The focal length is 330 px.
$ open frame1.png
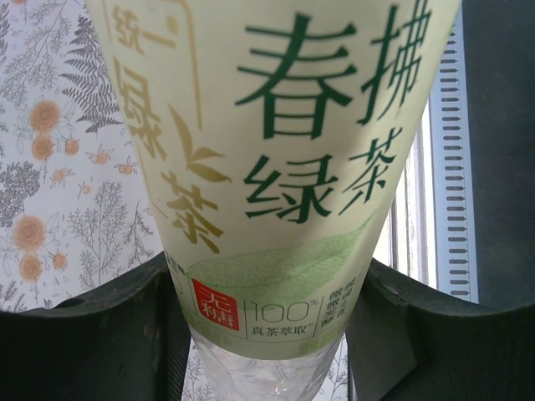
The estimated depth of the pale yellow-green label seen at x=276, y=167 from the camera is 2 in.
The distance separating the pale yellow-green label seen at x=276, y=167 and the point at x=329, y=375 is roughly 14 in.
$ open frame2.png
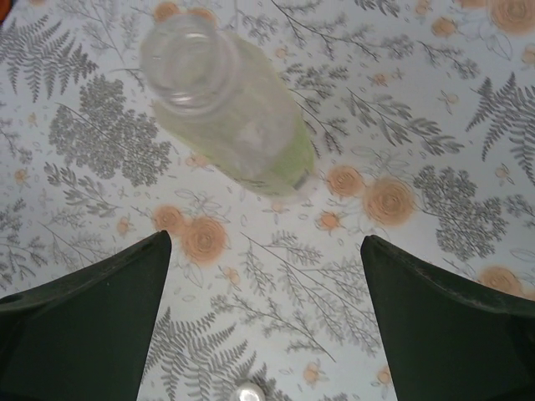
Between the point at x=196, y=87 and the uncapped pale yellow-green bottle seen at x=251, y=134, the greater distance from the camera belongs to the uncapped pale yellow-green bottle seen at x=251, y=134.
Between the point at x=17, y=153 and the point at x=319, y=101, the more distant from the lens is the point at x=17, y=153.
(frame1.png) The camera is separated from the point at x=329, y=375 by 14 in.
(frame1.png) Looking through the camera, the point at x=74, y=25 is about 16 in away.
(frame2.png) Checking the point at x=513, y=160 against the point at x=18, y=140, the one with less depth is the point at x=513, y=160.
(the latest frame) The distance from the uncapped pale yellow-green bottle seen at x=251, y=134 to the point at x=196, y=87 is 1 in.
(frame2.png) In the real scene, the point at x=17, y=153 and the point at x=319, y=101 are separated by 14 in, point to point.
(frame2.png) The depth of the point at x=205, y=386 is 12 in.
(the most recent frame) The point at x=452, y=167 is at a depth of 11 in.
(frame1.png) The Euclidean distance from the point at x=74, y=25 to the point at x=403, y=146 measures 20 in.
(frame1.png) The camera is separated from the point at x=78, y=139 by 16 in.
